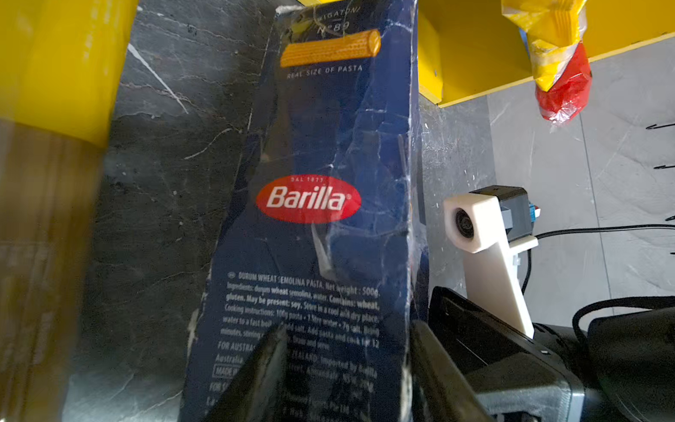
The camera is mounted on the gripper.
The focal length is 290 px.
From where the camera sits, does the spot at pixel [129, 227] lie nearer than the spot at pixel [633, 71]? Return JSON.

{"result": true}

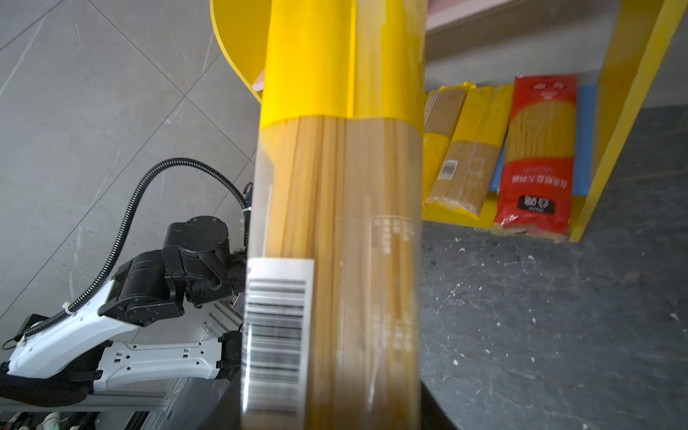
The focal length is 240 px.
From where the camera sits, does the spot at pixel [306, 75] lie nearer than the spot at pixel [129, 268]? Return JSON.

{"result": true}

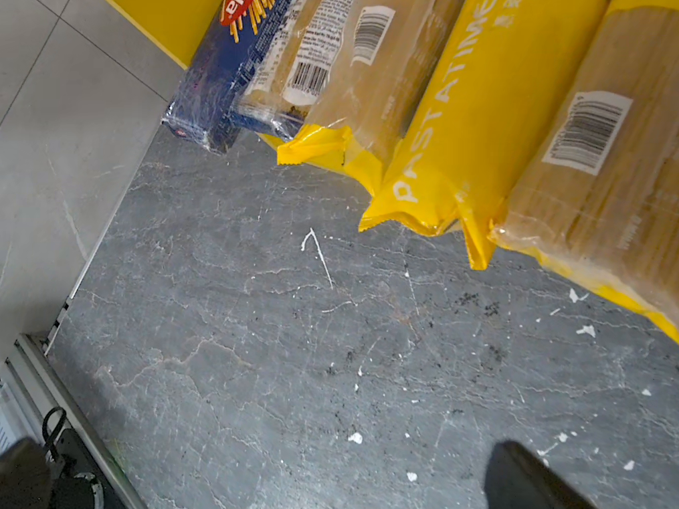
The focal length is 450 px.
From where the camera sits, does the spot at pixel [182, 154] lie nearer than the spot at pixel [576, 163]? Return JSON.

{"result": false}

